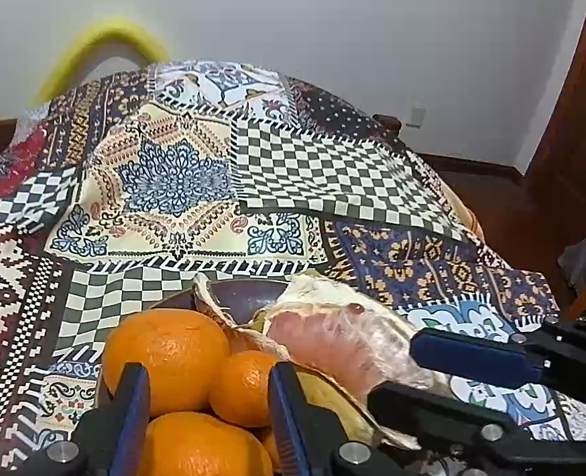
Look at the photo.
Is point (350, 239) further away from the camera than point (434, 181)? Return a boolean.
False
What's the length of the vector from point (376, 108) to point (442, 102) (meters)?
Close to 0.359 metres.
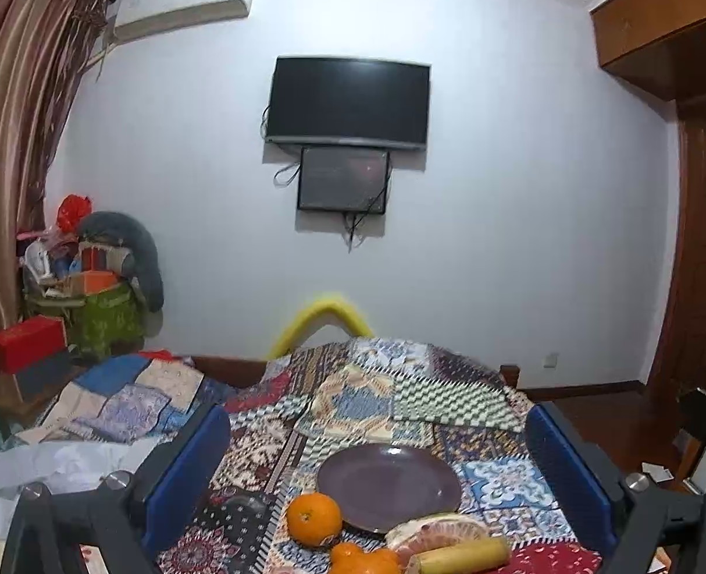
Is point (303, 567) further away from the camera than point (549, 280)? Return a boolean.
False
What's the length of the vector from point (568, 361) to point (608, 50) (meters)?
Close to 1.900 metres.
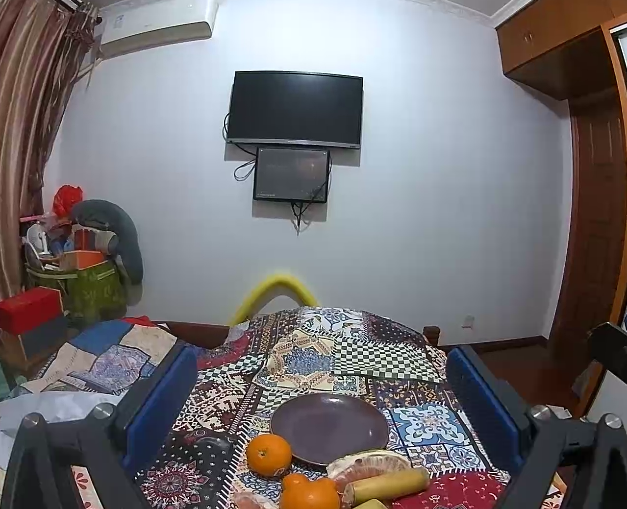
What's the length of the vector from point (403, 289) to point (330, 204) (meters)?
Close to 0.677 metres.
